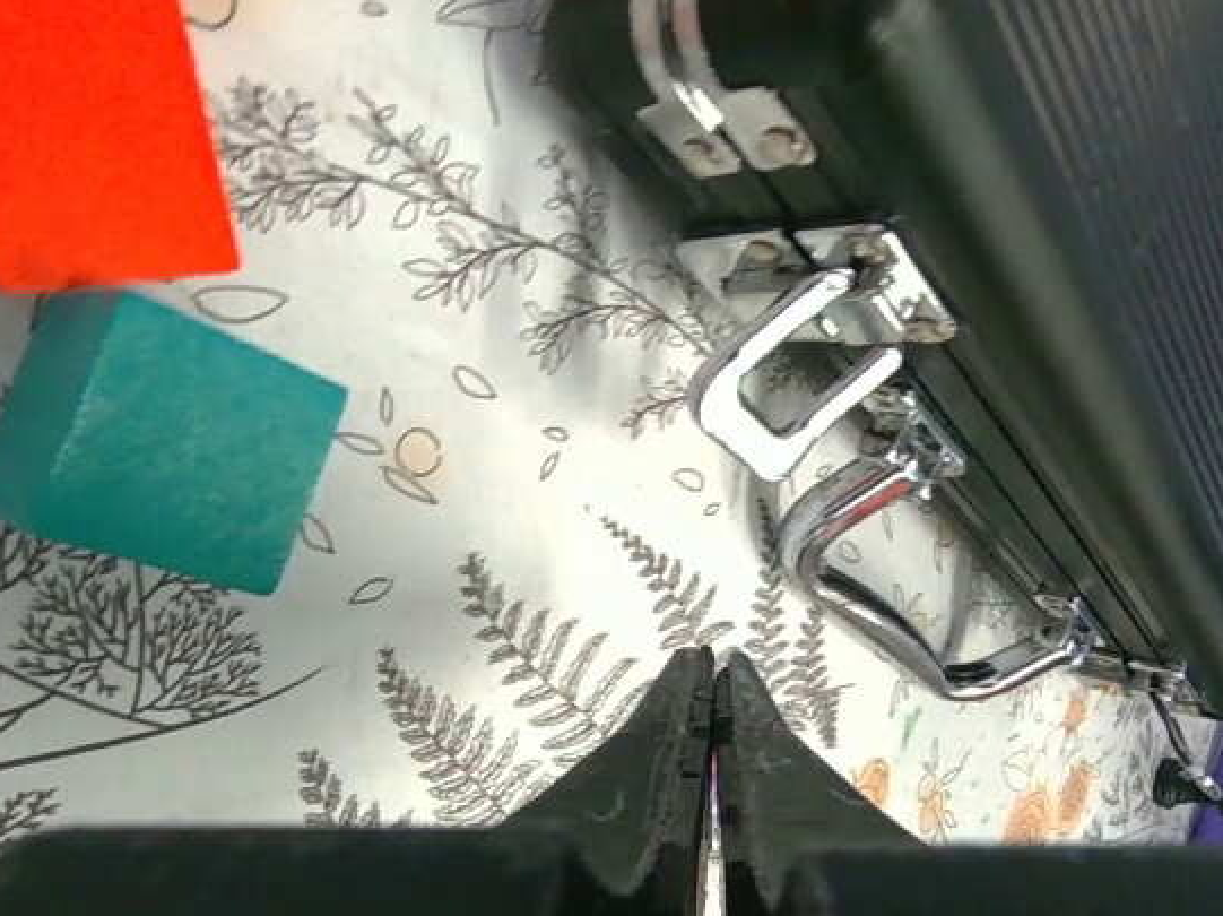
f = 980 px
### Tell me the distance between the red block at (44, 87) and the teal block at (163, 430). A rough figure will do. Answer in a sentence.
I get 34 millimeters.

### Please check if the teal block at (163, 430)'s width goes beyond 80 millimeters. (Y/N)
N

